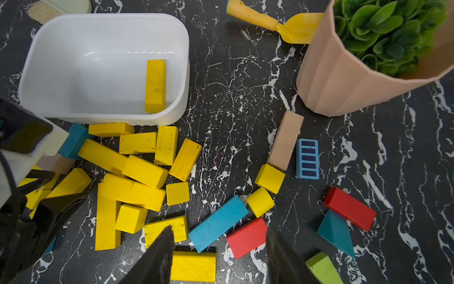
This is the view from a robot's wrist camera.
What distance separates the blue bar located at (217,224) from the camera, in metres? 0.232 m
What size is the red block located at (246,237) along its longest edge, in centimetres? 5.9 cm
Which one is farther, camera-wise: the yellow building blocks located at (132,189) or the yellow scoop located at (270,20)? The yellow scoop
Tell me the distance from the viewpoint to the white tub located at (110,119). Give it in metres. 0.222 m
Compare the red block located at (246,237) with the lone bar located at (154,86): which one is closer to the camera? The red block
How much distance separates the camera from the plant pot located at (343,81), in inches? 7.2 in
